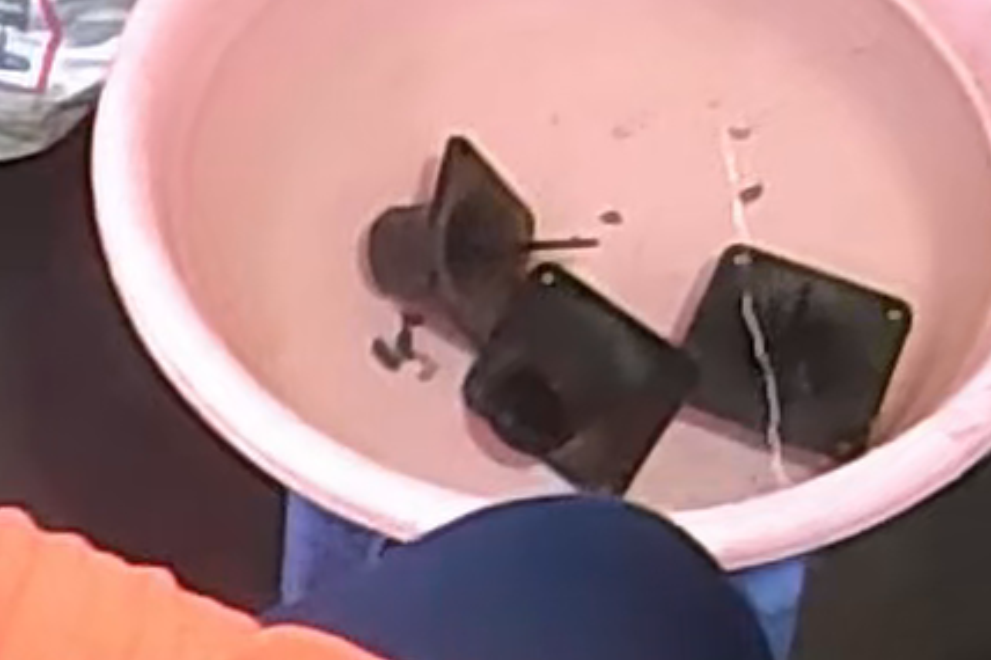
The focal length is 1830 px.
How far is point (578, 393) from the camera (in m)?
0.78
